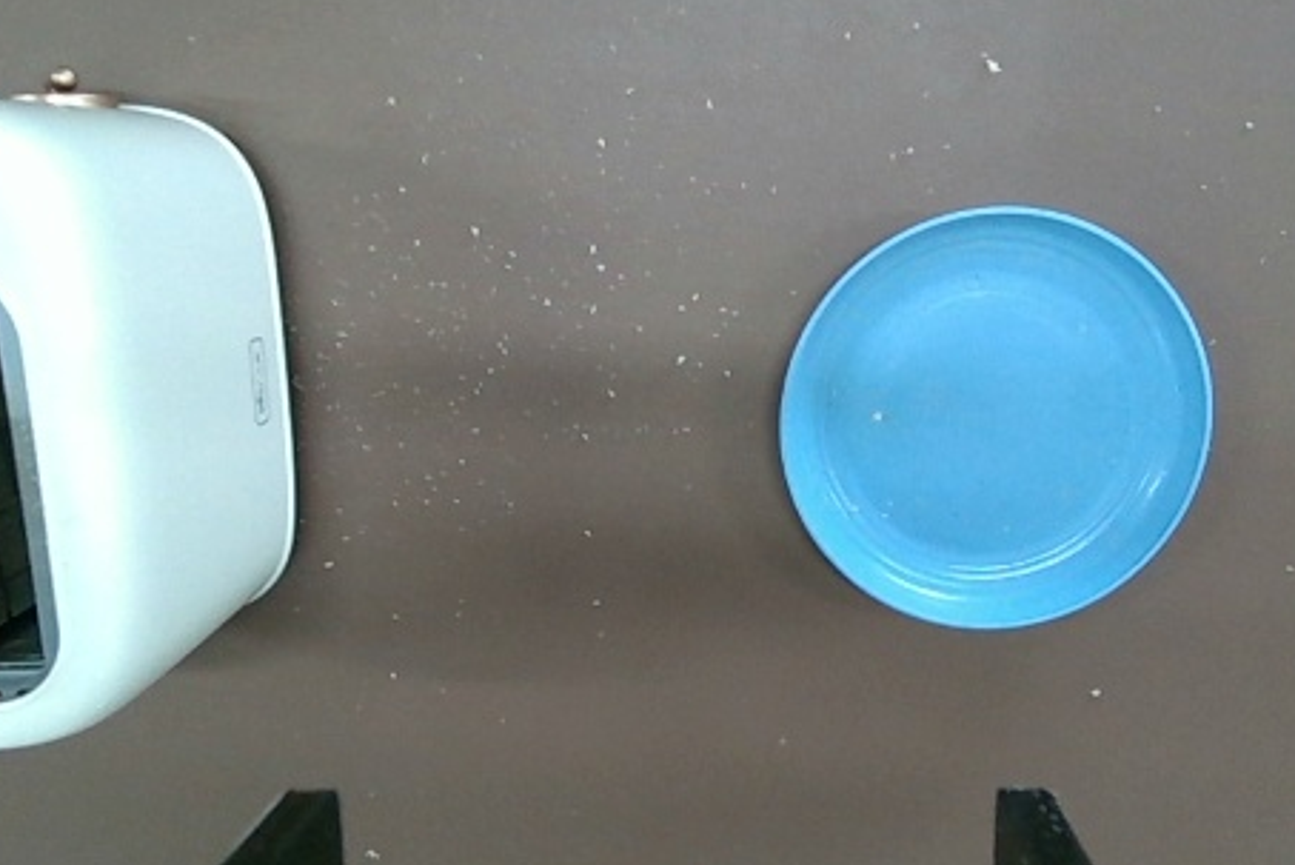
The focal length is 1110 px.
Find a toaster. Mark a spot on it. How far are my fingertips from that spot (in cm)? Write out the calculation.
Where the fingertips would meet: pixel (674, 811), depth: about 16.4 cm
Toaster: pixel (52, 269), depth: about 34.5 cm
Forward = object depth - fingertip depth = 34.5 - 16.4 = 18.1 cm
Right of the fingertips: about -20.7 cm
Down from the fingertips: about -10.1 cm
Distance = sqrt(forward^2 + right^2 + down^2) = sqrt(18.1^2 + (-20.7)^2 + (-10.1)^2) = 29.3 cm
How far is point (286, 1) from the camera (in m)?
0.48
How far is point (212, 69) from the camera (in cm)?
48.6
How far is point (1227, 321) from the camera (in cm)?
52.1
